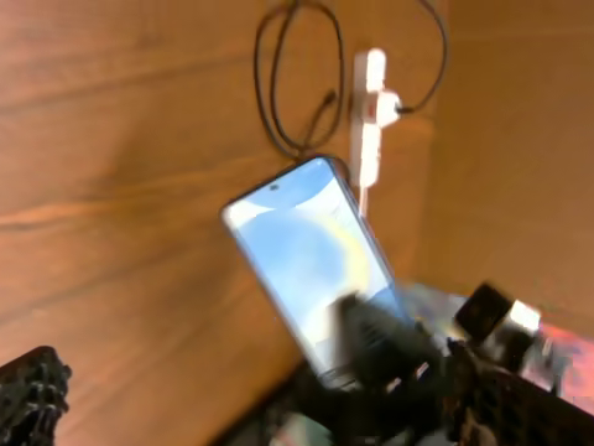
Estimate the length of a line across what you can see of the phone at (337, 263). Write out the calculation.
Physical size ~ 7.8 cm
Endpoints: (274, 302), (376, 241)
Size in pixels = sqrt((376 - 274)**2 + (302 - 241)**2) = 119 px
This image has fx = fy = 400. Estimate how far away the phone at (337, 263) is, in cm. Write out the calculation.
Distance = focal length * physical size / size in pixels = 400 * 7.8 / 119 = 26.2 cm
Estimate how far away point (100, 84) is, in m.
0.313
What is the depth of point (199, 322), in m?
0.464
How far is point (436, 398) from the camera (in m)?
0.260
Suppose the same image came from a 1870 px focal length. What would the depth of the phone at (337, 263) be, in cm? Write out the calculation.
Distance = focal length * physical size / size in pixels = 1870 * 7.8 / 119 = 122.6 cm
